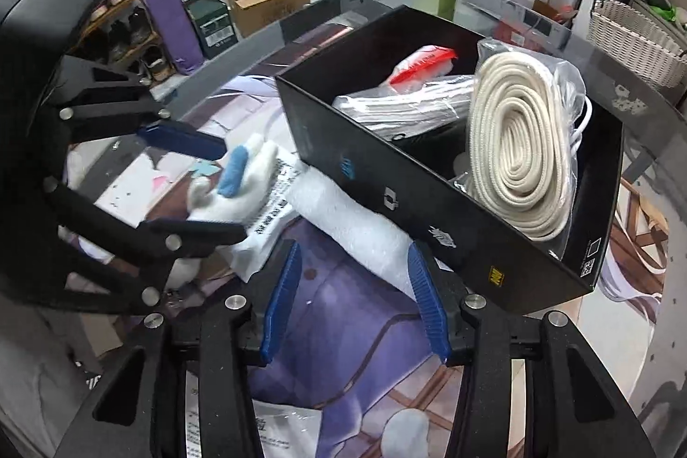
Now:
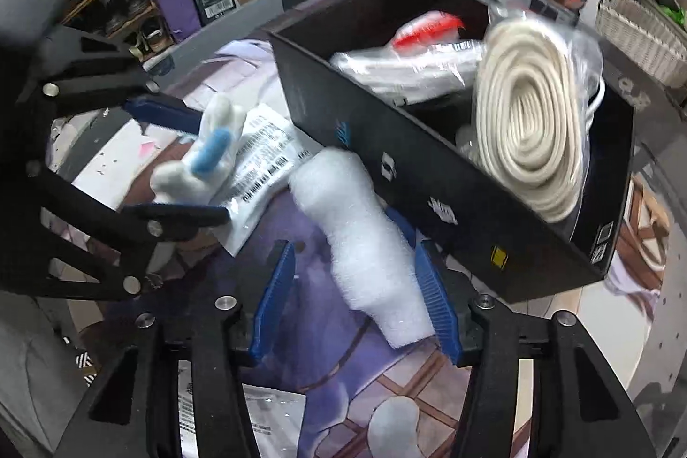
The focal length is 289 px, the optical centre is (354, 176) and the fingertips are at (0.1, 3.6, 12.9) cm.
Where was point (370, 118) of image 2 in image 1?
[371, 154]
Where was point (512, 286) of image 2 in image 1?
[510, 301]
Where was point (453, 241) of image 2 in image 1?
[453, 262]
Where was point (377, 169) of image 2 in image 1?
[380, 201]
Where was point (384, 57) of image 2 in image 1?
[383, 95]
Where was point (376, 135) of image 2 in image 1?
[378, 170]
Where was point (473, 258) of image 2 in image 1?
[473, 278]
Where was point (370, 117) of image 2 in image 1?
[371, 154]
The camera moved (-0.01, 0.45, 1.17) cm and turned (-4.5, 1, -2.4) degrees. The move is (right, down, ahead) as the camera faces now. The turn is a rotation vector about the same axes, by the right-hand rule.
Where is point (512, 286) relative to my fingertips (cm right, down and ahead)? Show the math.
Same point in image 1: (510, 301)
Lens distortion: too large to triangulate
Depth by eye ≈ 11.3 cm
Right of the camera ≈ 7.4 cm
Down from the camera ≈ 5.1 cm
From the fingertips = (right, down, depth) - fingertips = (7.4, 5.1, 11.3) - (0.1, 3.6, 12.9) = (7.3, 1.5, -1.6) cm
Is that point where the fingertips would close? no
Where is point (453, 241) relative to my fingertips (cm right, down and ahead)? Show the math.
Same point in image 1: (453, 262)
Lens distortion: too large to triangulate
Depth by eye ≈ 13.0 cm
Right of the camera ≈ 4.7 cm
Down from the camera ≈ 3.1 cm
From the fingertips = (right, down, depth) - fingertips = (4.7, 3.1, 13.0) - (0.1, 3.6, 12.9) = (4.6, -0.5, 0.1) cm
Is that point where the fingertips would close? maybe
